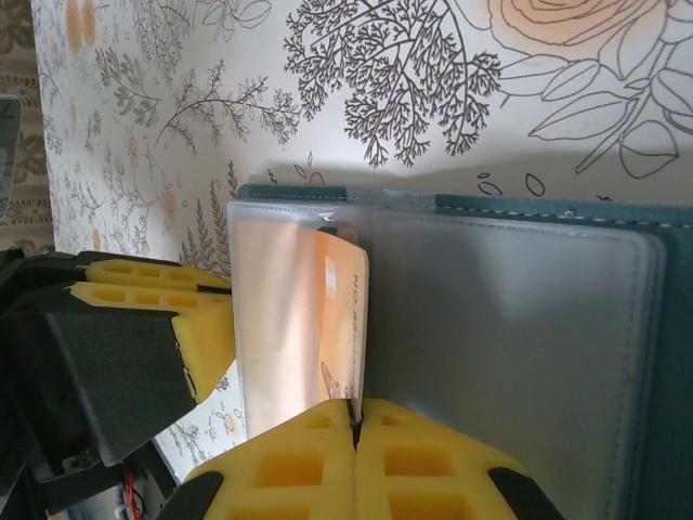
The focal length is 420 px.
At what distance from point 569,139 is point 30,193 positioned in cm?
60.4

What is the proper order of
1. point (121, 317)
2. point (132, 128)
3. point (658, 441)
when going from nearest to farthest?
point (658, 441), point (121, 317), point (132, 128)

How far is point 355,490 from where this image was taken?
59 mm

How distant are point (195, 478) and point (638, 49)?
10.1 cm

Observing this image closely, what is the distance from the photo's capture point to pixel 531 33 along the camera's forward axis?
0.09 metres

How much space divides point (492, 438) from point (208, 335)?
98 millimetres

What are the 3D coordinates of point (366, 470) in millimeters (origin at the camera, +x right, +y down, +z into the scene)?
(3, 31, 63)

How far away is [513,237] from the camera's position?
88 mm

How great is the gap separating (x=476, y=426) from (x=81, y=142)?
0.37 meters

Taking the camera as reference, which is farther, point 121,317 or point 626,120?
point 121,317

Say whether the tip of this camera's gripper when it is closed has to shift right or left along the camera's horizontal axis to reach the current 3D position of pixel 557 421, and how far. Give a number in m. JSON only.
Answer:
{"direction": "right", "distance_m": 0.041}

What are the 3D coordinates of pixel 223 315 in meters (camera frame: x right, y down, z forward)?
(-0.046, 0.021, 0.155)

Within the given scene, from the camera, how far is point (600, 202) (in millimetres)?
81

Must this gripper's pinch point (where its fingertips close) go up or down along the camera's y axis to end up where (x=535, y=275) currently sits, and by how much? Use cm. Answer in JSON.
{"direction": "up", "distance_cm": 3.2}

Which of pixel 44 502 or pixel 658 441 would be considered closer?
pixel 658 441

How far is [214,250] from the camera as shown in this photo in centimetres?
20.0

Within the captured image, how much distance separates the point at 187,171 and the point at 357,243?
129 mm

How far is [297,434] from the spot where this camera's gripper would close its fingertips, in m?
0.02

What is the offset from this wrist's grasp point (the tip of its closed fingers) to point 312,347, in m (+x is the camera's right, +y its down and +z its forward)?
(-0.012, -0.010, 0.030)

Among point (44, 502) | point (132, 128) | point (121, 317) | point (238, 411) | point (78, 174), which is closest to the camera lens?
point (121, 317)

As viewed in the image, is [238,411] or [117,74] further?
[117,74]

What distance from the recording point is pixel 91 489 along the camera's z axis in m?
0.33

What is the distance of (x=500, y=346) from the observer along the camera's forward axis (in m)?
0.09

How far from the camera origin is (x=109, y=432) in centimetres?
13.9

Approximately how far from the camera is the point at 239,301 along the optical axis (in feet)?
0.48

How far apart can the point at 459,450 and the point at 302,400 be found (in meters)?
0.07

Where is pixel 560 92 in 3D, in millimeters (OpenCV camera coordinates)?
(42, -33, 84)
